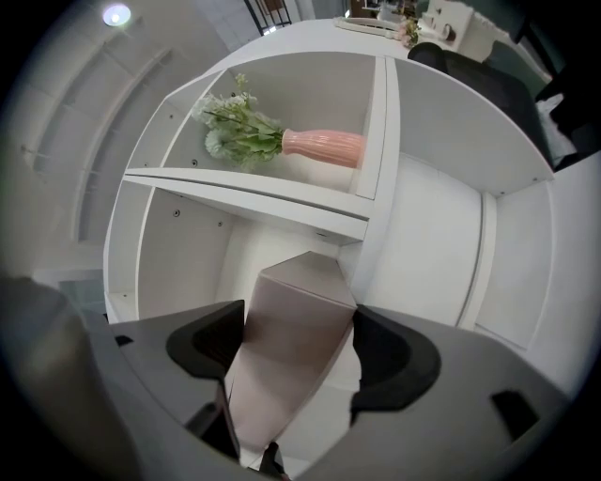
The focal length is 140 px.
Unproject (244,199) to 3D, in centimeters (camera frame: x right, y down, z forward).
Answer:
(-5.1, -3.5, 12.3)

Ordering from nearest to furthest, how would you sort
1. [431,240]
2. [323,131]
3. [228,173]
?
1. [228,173]
2. [323,131]
3. [431,240]

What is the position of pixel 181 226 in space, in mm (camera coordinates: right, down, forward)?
(-243, -23, 242)

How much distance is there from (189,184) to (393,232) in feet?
1.38

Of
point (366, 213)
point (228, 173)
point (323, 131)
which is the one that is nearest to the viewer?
point (366, 213)

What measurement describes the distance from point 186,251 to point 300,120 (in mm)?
430

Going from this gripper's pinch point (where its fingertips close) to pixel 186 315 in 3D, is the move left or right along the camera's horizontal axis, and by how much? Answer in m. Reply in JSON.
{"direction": "left", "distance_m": 0.043}

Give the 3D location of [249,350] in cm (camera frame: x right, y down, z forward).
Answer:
(-3.3, 7.4, 7.5)

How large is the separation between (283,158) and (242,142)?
0.638ft

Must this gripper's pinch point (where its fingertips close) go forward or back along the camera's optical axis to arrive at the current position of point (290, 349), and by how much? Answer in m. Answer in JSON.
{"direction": "back", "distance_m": 0.036}

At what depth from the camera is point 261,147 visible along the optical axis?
22.0 centimetres

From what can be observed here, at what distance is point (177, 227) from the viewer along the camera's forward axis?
0.759ft

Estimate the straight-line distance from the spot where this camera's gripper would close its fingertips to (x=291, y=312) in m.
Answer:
0.04

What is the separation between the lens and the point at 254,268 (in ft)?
1.25

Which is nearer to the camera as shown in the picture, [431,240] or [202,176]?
[202,176]

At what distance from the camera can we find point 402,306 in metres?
0.30

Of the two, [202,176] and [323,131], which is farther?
[323,131]

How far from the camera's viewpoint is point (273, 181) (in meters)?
0.12

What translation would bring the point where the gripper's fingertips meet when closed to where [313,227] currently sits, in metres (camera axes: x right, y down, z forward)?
(0.018, -0.062, 0.014)

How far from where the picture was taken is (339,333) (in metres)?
0.07

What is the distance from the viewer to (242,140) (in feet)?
0.69

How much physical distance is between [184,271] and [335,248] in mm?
365

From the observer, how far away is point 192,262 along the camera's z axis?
0.29 meters

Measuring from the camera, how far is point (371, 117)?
0.345ft

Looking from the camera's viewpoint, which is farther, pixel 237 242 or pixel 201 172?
pixel 237 242

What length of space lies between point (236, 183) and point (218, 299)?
1.374 feet

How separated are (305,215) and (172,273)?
1.057 feet
